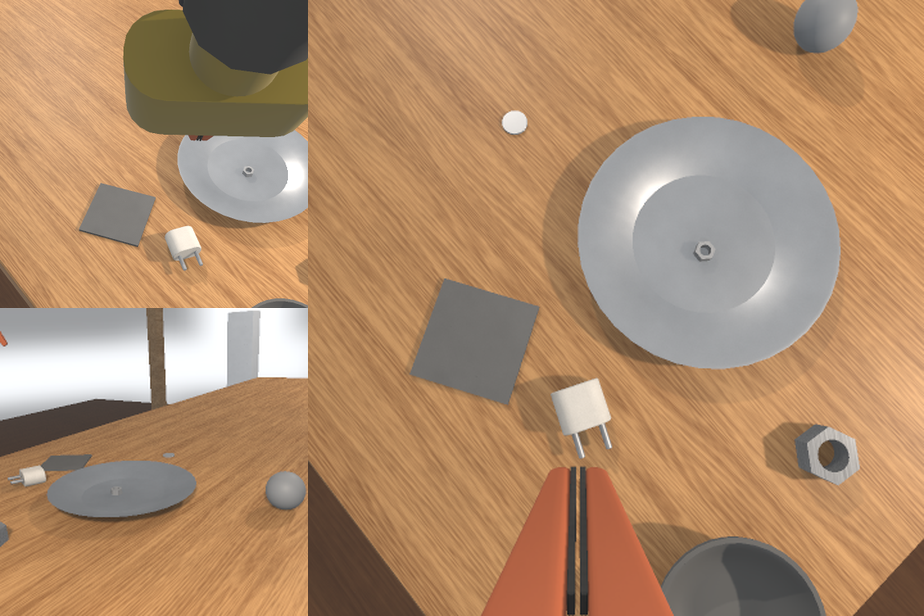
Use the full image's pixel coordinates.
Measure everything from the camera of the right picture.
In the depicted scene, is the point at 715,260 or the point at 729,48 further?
the point at 729,48

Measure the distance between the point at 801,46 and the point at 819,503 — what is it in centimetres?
34.1

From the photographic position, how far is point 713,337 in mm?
306

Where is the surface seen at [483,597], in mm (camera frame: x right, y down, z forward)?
(-87, 189, 276)

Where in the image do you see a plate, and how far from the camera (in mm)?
(727, 210), 330 mm

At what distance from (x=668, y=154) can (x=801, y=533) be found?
280 mm

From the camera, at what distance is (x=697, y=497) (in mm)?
298

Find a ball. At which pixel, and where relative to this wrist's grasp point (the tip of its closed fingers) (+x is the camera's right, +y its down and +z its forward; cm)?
(824, 24), offset (16.1, -25.1, 21.4)

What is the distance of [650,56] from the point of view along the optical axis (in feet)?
1.150

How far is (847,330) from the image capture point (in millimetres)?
326

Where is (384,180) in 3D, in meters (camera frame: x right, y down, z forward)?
(-0.177, -0.098, 0.316)

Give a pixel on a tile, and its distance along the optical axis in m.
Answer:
(475,341), 0.299 m

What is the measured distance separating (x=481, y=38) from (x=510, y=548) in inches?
15.14

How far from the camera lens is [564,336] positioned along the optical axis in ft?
1.011

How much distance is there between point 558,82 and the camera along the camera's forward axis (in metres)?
0.340

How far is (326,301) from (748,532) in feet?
1.105

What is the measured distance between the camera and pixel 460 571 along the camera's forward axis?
277 mm

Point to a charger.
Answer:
(582, 411)

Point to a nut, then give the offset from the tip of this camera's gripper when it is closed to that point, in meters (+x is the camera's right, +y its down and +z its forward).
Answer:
(707,247), offset (0.076, -0.088, 0.207)

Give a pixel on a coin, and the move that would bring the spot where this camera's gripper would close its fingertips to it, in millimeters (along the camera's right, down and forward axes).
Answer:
[515, 122], offset (-69, -188, 217)

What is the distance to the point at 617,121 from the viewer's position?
13.34 inches
